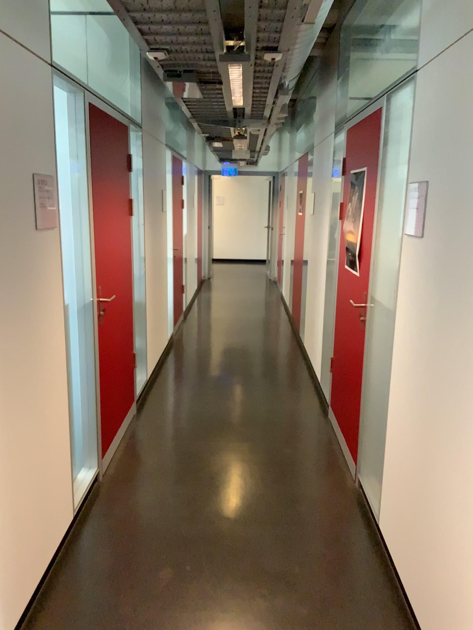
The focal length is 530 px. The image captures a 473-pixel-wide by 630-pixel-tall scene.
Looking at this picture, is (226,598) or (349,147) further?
(349,147)

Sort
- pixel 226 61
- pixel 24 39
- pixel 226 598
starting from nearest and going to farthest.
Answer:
1. pixel 24 39
2. pixel 226 598
3. pixel 226 61

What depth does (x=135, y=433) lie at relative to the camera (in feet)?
12.1

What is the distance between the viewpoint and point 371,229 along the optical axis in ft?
9.57

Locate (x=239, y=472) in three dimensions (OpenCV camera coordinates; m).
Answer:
(0.02, 0.99, 3.18)

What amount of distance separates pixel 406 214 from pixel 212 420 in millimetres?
2310

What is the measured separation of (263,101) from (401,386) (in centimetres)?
217

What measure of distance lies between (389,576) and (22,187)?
2181mm

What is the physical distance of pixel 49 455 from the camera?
220 centimetres

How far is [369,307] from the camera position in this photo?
295 centimetres

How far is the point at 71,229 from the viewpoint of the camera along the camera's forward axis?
8.11 ft

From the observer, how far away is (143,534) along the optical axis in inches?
102

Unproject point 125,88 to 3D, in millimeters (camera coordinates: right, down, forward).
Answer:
(-782, -1564, 3754)

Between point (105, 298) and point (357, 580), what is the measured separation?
1.96 m

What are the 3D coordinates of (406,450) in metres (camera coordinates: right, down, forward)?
(0.70, 0.58, 2.16)

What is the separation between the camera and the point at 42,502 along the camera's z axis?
2.15 m

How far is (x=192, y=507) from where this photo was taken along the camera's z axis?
2.82m

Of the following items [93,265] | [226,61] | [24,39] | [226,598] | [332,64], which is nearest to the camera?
[24,39]

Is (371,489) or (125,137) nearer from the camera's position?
(371,489)

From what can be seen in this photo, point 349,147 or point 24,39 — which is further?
point 349,147

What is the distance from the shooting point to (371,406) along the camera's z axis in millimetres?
2826

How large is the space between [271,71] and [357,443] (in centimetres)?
218

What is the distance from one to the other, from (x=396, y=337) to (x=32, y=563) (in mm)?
1770
